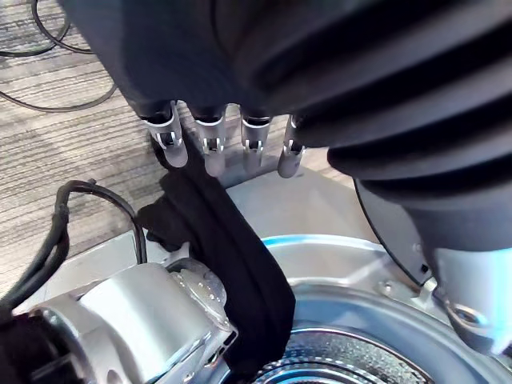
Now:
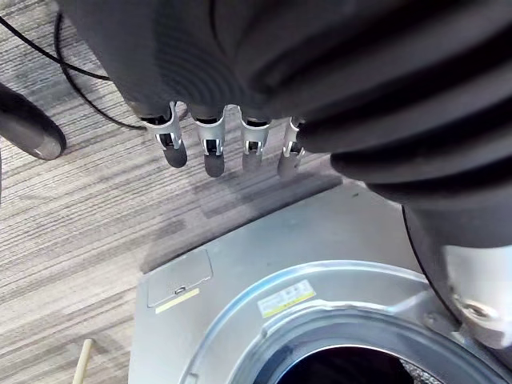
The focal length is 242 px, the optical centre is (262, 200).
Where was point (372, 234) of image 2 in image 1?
[322, 208]
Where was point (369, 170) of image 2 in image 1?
on the gripper
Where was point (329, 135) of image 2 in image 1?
on the gripper
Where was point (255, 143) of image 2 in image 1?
on the gripper
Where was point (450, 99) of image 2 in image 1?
on the gripper
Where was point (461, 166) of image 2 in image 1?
on the gripper
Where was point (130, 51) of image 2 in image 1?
on the gripper
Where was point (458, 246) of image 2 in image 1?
on the gripper
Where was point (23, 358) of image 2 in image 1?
out of view
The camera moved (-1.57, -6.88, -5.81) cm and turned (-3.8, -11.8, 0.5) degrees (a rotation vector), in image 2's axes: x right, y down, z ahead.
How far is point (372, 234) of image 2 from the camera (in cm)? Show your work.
In image 1: (322, 208)
Lens distortion: small
Without the rotation = (322, 208) rotated by (3.8, 11.8, -0.5) degrees = (379, 191)
Shift in y = 191 - 234 = -43 px
Pixels from centre = 191 - 200 = -9 px
Depth = (focal length × move down - pixels from centre × move ahead) / shift = (242 × (-6.88) - (-9) × (-5.81)) / (-43) = (-1664.96 - 52.29) / (-43) = -1717.25 / (-43) = 39.9 cm
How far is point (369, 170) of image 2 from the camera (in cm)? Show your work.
In image 1: it moves with the camera, so can't triangulate
Depth ≈ 6.0 cm
